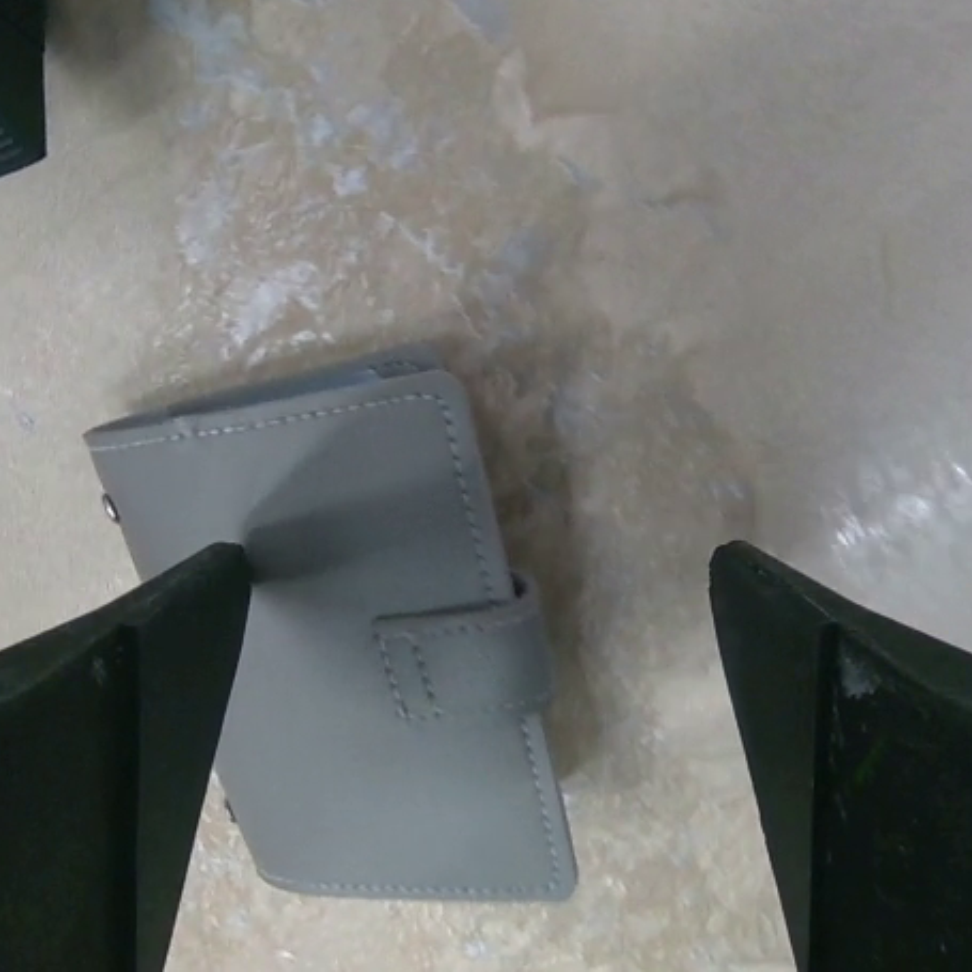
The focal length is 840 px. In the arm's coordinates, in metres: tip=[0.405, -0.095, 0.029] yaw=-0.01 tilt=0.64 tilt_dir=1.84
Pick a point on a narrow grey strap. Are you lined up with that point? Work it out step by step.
Narrow grey strap: at (458, 663)
Where the gripper would land if lowered vertically: (477, 559)
Offset right in the image ≈ -0.003 m
Offset up in the image ≈ -0.018 m
Image right, in the arm's axes = (cos(yaw), sin(yaw)) = (cos(-0.01), sin(-0.01)) = (1.000, -0.010)
Image up, in the arm's axes = (-sin(yaw), cos(yaw)) = (0.010, 1.000)
Move = offset right × image right + offset up × image up = -0.003 × (1.000, -0.010) + (-0.018) × (0.010, 1.000) = (-0.003, -0.018) m
New position = tip + move = (0.405, -0.095) + (-0.003, -0.018) = (0.402, -0.113) m
Length of the move = √((-0.003)² + (-0.018)²) = 0.018 m
Lined up (within 0.02 m)? 0.018 < 0.02, so yes
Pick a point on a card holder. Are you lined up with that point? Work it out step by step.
Card holder: at (381, 763)
Where the gripper would land if lowered vertically: (477, 559)
Offset right in the image ≈ -0.019 m
Offset up in the image ≈ -0.043 m
Image right, in the arm's axes = (cos(yaw), sin(yaw)) = (cos(-0.01), sin(-0.01)) = (1.000, -0.010)
Image up, in the arm's axes = (-sin(yaw), cos(yaw)) = (0.010, 1.000)
Move = offset right × image right + offset up × image up = -0.019 × (1.000, -0.010) + (-0.043) × (0.010, 1.000) = (-0.019, -0.043) m
New position = tip + move = (0.405, -0.095) + (-0.019, -0.043) = (0.386, -0.138) m
Length of the move = √((-0.019)² + (-0.043)²) = 0.047 m
Lined up (within 0.02 m)? 0.047 ≥ 0.02, so no
